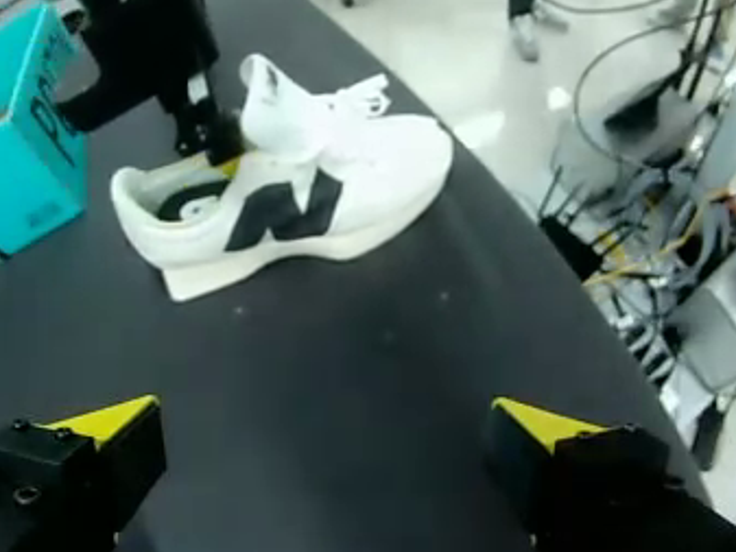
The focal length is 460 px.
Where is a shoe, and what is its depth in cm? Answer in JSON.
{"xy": [335, 180], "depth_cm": 36.4}
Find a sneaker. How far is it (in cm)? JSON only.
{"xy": [549, 12], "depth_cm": 185.8}
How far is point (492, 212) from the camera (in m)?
0.398
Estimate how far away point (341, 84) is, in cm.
54.1
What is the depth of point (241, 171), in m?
0.332
